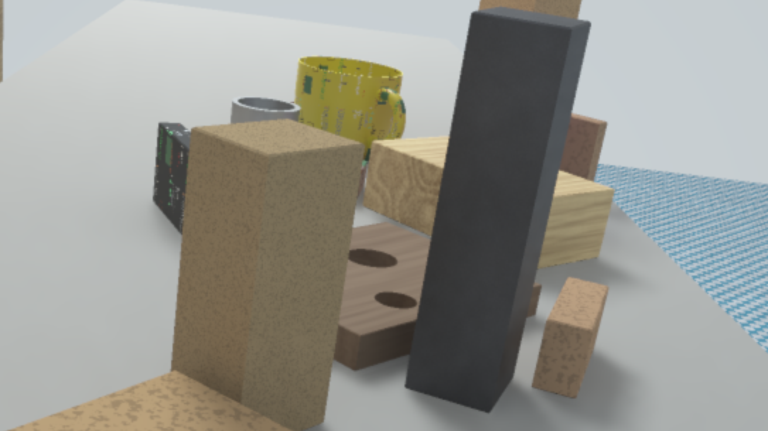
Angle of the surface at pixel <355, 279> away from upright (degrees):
90
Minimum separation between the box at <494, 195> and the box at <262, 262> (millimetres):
55
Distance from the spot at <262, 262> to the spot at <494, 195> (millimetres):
111
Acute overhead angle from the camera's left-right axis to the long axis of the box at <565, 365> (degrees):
73
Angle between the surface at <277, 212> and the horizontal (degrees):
90
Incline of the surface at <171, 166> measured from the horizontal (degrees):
90
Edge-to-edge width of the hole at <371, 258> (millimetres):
29
